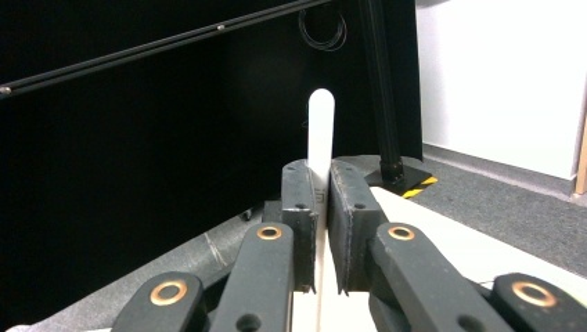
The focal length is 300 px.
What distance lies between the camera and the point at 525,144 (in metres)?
1.346

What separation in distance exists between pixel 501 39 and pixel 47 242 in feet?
6.684

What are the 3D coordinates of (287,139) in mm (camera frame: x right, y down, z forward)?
(-28, -140, 1585)

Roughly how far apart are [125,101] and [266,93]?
601 millimetres

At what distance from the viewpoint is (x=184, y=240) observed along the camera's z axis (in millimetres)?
1500

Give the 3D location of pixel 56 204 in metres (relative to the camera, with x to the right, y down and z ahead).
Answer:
(-0.923, 0.150, 1.164)

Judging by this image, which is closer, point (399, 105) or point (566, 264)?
point (566, 264)

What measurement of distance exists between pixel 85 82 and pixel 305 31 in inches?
36.73

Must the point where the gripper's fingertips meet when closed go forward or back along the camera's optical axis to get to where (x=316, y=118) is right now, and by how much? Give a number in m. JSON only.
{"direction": "back", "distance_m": 0.021}

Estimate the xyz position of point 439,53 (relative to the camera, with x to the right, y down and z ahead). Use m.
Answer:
(0.748, -0.573, 1.523)

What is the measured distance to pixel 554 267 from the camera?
40.3cm

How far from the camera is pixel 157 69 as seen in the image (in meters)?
1.178

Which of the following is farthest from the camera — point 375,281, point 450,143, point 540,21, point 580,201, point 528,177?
point 450,143

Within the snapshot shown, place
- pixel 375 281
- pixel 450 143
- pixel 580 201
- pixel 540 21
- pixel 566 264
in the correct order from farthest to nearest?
pixel 450 143, pixel 580 201, pixel 540 21, pixel 566 264, pixel 375 281

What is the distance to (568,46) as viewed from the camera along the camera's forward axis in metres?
1.075

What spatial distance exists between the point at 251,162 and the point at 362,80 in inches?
29.39

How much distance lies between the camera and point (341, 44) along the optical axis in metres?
1.506

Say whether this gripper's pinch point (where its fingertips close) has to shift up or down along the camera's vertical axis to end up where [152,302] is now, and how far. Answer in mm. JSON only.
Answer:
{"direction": "down", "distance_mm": 17}

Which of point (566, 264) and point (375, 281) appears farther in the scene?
point (566, 264)

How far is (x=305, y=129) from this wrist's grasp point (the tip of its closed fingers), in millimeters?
1518

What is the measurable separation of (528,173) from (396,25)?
91.2 cm

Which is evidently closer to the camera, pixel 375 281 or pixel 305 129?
pixel 375 281

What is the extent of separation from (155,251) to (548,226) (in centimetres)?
168.4

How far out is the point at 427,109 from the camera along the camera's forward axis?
5.713 feet

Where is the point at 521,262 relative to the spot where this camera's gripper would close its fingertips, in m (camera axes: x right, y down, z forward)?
(0.316, 0.131, 0.312)

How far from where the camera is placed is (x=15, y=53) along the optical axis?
96.0 centimetres

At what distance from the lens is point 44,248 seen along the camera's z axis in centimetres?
119.6
